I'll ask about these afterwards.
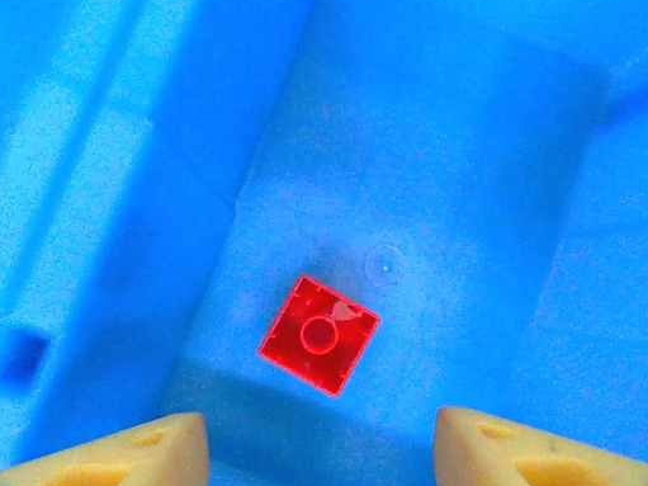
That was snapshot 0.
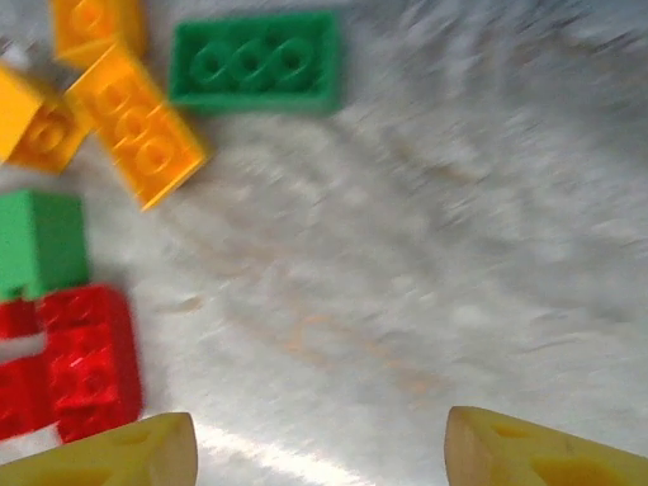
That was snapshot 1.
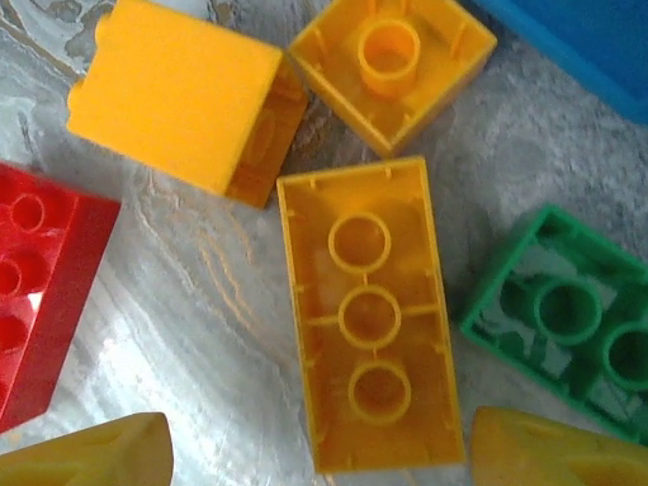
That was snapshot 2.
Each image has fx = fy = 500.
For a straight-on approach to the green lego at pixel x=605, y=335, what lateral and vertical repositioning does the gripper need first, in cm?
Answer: 5.8 centimeters to the right, 1.3 centimeters up
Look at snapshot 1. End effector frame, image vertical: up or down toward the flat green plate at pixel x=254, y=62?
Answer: Up
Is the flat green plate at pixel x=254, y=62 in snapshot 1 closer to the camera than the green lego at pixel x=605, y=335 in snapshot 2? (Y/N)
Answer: N
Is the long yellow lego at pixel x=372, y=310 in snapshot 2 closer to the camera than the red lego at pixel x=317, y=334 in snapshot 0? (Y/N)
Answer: Y
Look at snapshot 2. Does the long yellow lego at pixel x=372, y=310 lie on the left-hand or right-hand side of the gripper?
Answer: Right
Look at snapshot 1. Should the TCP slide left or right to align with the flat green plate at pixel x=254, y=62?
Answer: Left
